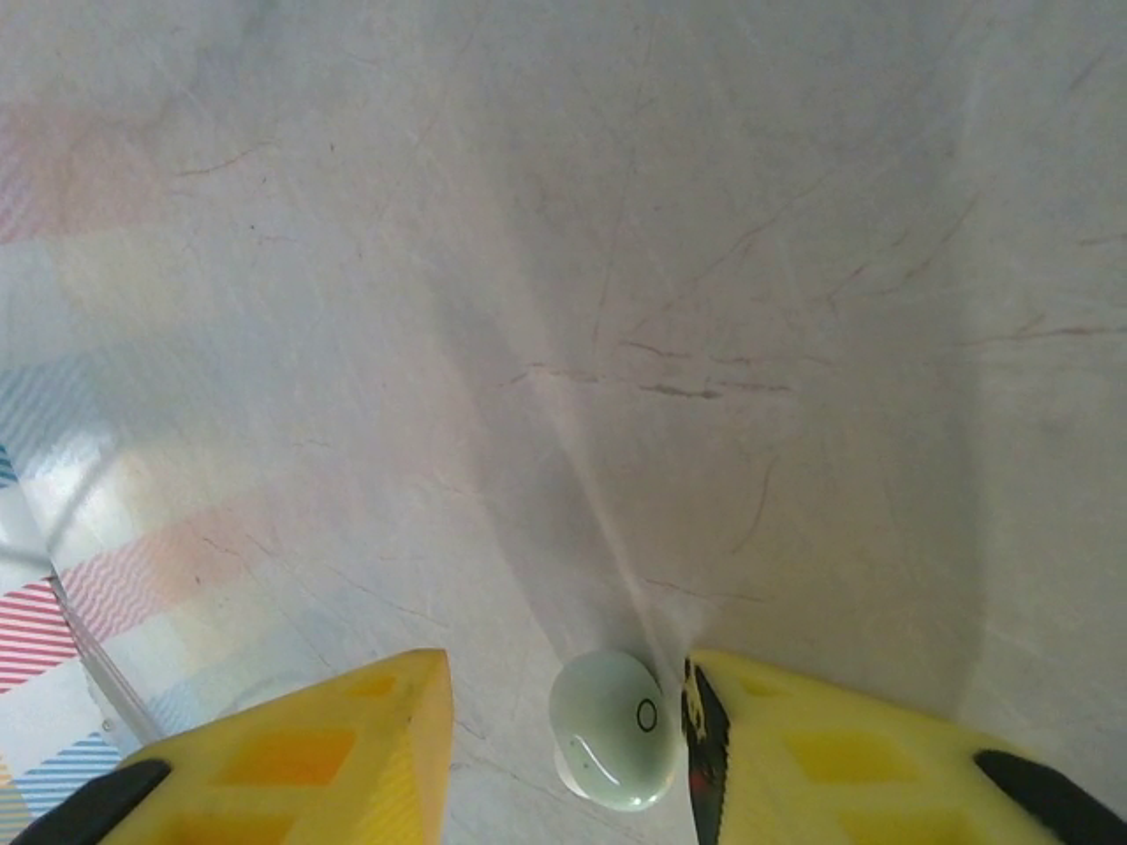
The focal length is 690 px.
Query: Give me the depth of the pale green earbud located at 611,726.
1) 0.310m 2) 0.138m 3) 0.207m 4) 0.093m
Result: 4
Query: Looking at the picture, what's the actual width of the pale green earbud located at 611,726?
Result: 0.017m.
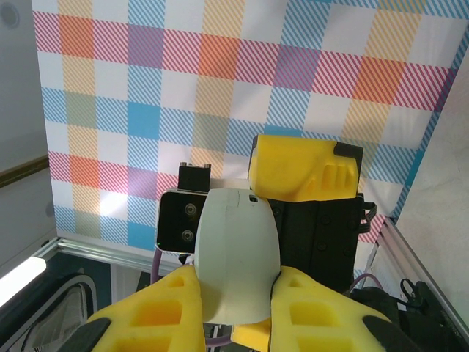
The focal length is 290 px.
Query: Give me the depth of the charging case located at 237,263.
1) 0.085m 2) 0.167m
Result: 1
Query: Looking at the picture, what's the actual width of the charging case located at 237,263?
1) 0.038m 2) 0.055m 3) 0.025m
Result: 3
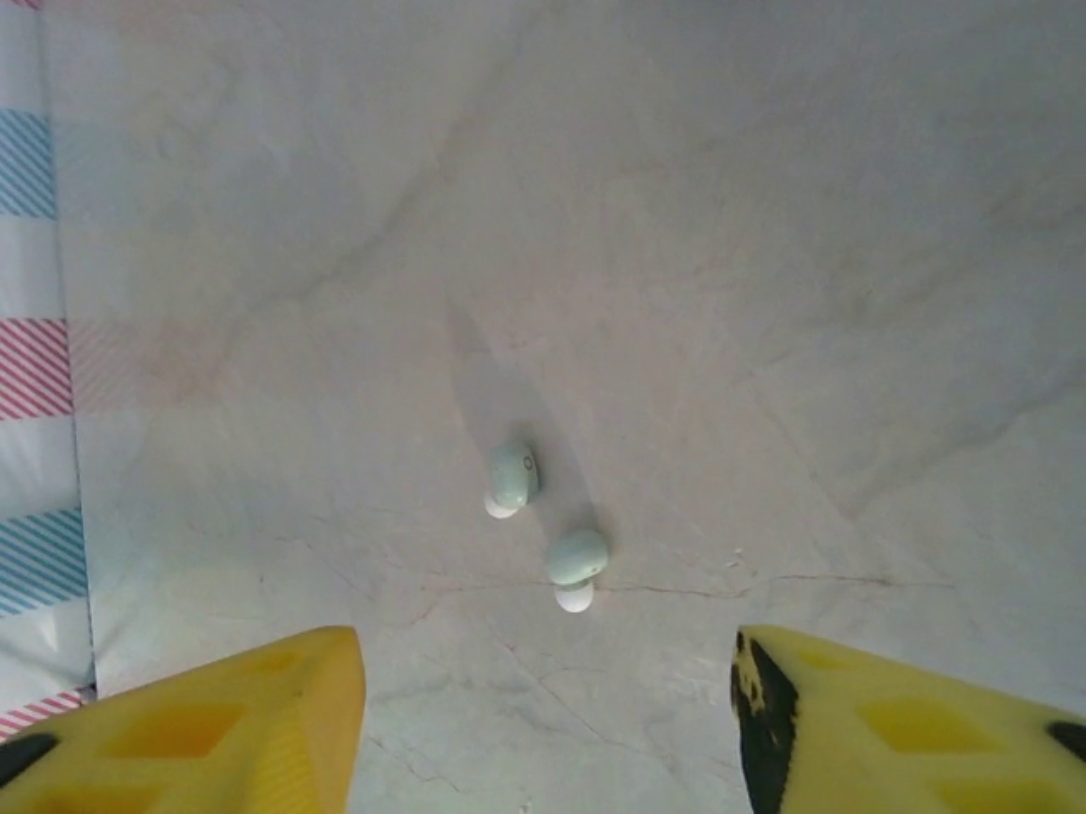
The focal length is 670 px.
Query: Give me the depth of the pale mint earbud located at 515,473.
1) 0.214m 2) 0.351m
Result: 1
Query: Looking at the picture, what's the actual width of the pale mint earbud located at 515,473?
1) 0.035m 2) 0.016m 3) 0.076m 4) 0.165m
Result: 2
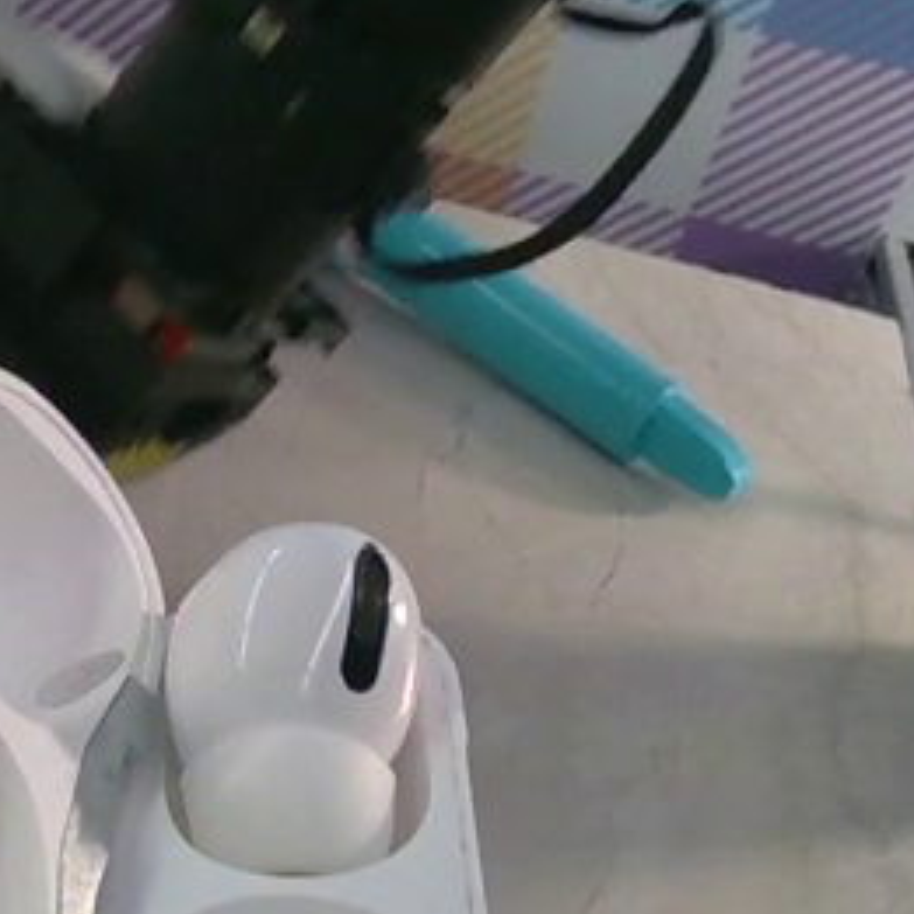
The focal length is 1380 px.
Query: Give me the depth of the white earbud located at 295,639.
1) 0.017m 2) 0.036m 3) 0.076m
Result: 3
Query: Looking at the picture, what's the actual width of the white earbud located at 295,639?
Result: 0.014m.
